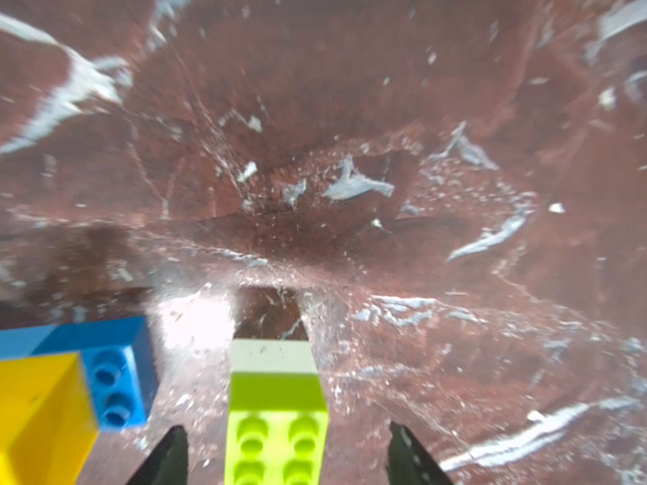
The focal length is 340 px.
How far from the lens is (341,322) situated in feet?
0.474

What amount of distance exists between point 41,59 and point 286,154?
3.15 inches

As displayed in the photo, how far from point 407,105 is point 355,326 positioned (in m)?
0.082

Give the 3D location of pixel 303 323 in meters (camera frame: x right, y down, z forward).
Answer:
(-0.009, 0.031, 0.141)

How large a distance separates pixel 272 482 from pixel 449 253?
0.339 feet

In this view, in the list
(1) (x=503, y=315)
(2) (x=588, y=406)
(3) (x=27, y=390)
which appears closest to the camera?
(3) (x=27, y=390)

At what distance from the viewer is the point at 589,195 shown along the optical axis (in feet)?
0.497

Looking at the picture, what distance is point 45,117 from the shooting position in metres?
0.100

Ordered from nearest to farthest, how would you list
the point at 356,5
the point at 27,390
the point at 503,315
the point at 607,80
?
the point at 27,390 → the point at 356,5 → the point at 607,80 → the point at 503,315

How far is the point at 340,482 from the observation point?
171 millimetres

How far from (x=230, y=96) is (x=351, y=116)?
42 millimetres

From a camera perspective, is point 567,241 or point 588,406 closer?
point 567,241

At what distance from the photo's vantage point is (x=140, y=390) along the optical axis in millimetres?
114

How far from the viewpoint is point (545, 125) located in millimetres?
138

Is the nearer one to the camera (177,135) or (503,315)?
(177,135)

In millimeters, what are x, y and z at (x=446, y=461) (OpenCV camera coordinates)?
(62, 105, 181)

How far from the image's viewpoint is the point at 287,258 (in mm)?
131

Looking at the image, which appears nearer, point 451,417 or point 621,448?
point 451,417

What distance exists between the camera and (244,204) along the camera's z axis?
12.2 centimetres

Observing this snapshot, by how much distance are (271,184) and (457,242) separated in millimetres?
79

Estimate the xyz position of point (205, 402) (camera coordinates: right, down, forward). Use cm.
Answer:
(-5.1, 6.4, 14.2)

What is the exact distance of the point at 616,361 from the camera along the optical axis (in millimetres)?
183
